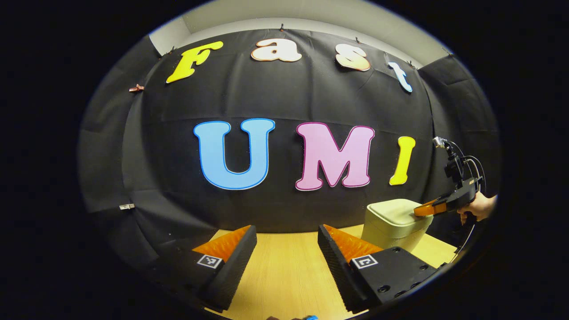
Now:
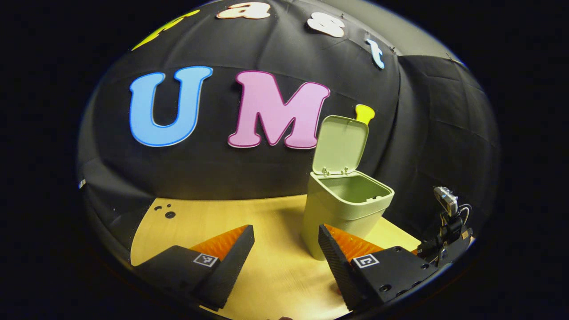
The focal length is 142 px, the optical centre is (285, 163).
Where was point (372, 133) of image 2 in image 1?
[415, 160]
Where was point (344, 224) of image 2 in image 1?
[392, 242]
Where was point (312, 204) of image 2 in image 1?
[368, 231]
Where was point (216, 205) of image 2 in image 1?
[279, 238]
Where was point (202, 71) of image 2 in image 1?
[266, 123]
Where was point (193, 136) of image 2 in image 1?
[264, 181]
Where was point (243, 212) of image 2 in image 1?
[304, 242]
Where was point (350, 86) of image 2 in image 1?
[390, 120]
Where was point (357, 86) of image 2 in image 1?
[395, 119]
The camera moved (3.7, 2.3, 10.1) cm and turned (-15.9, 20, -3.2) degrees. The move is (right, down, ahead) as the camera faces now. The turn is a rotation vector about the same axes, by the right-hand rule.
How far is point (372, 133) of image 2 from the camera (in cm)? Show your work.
Same point in image 1: (415, 160)
Lens distortion: too large to triangulate
Depth: about 69.1 cm
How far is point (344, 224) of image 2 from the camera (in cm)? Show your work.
Same point in image 1: (392, 242)
Lens distortion: too large to triangulate
Depth: about 26.6 cm
